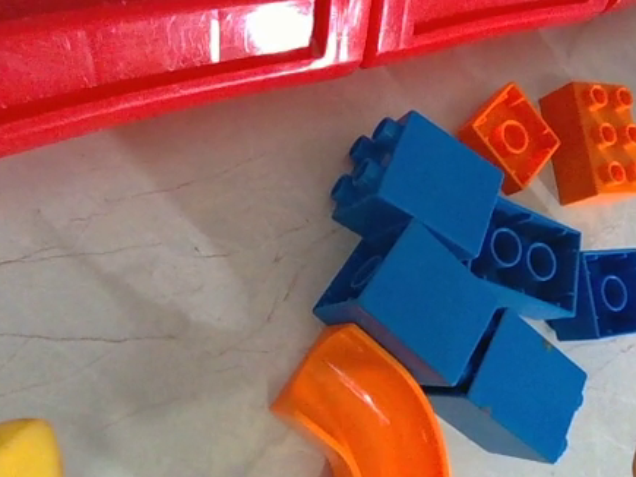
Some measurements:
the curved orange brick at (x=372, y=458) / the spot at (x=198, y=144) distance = 10.6 centimeters
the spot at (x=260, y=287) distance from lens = 17.6 centimeters
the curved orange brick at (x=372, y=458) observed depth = 16.4 centimeters
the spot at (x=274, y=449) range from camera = 16.8 centimeters
